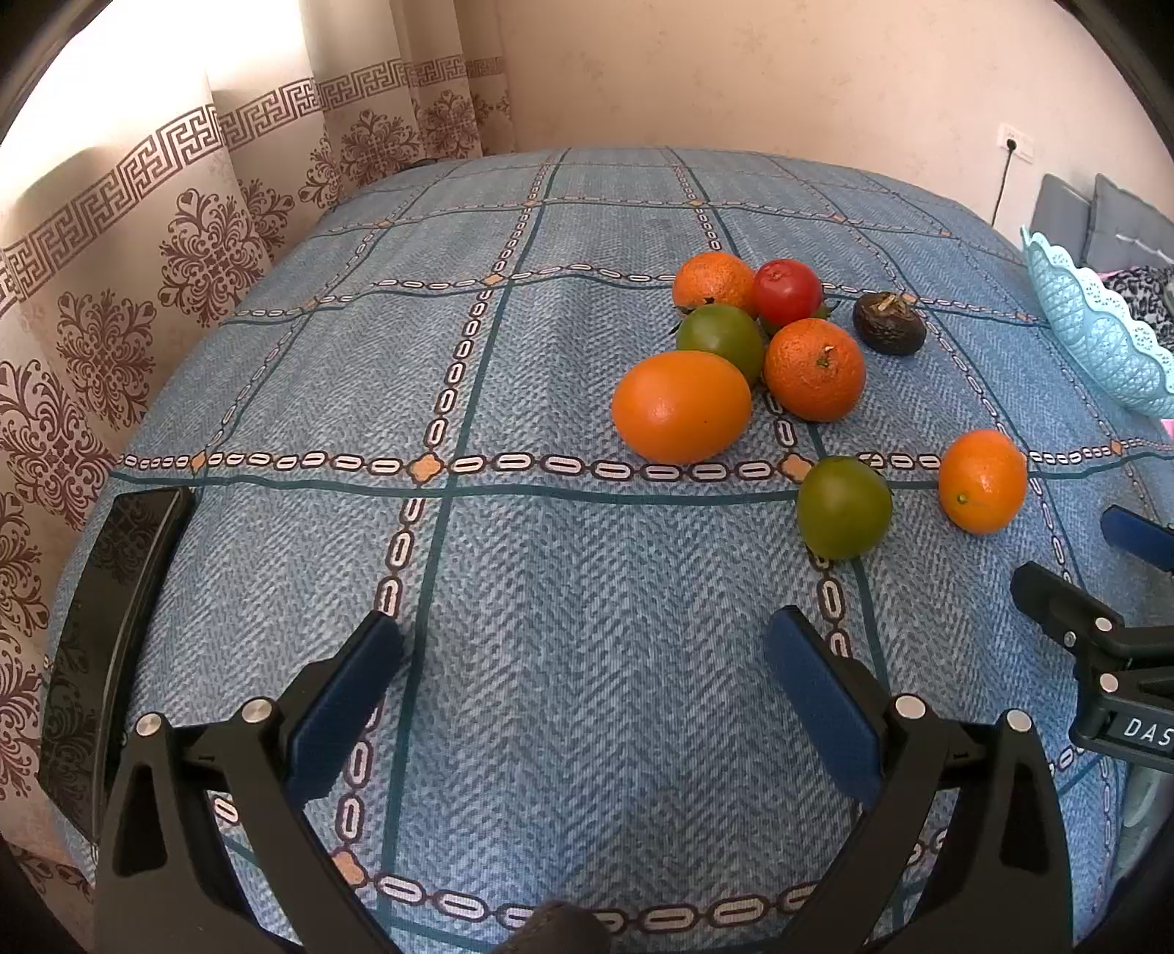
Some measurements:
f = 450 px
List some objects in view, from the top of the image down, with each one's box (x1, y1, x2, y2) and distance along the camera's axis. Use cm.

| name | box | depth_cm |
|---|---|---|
| orange fruit | [672, 252, 757, 318] | 16.0 |
| red tomato | [753, 259, 823, 328] | 14.5 |
| dark brown dried fruit | [853, 292, 926, 356] | 16.6 |
| green round fruit | [676, 304, 765, 387] | 14.4 |
| orange fruit | [763, 318, 867, 422] | 13.4 |
| orange fruit | [611, 350, 751, 465] | 12.7 |
| green round fruit | [797, 456, 892, 561] | 10.6 |

